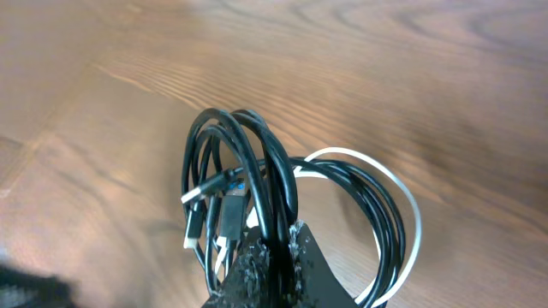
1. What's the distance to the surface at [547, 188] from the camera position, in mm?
273 mm
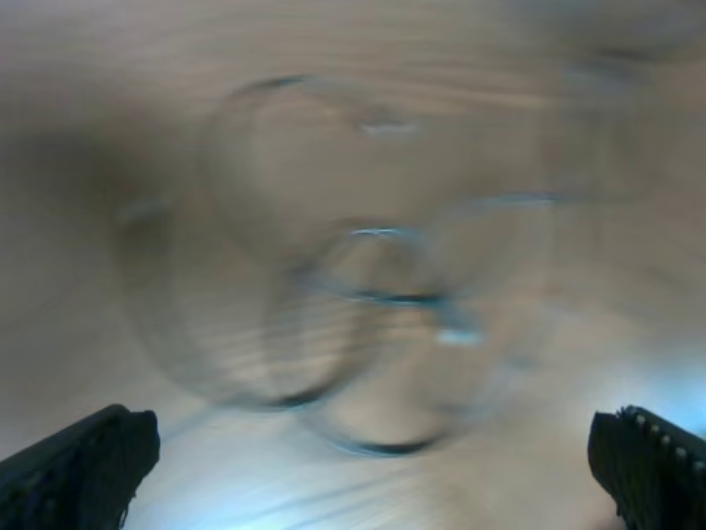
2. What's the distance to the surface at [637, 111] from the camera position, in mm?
556 mm
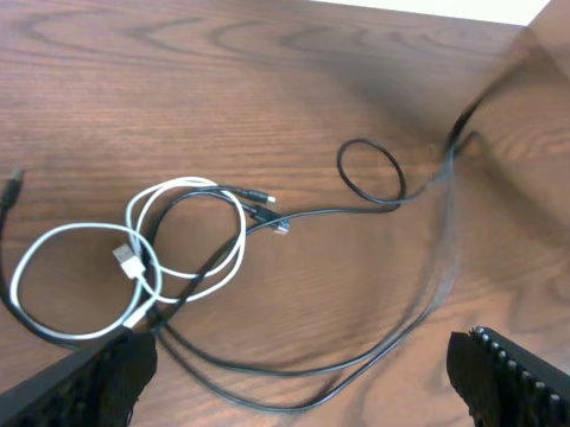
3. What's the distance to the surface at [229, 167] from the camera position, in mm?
411 mm
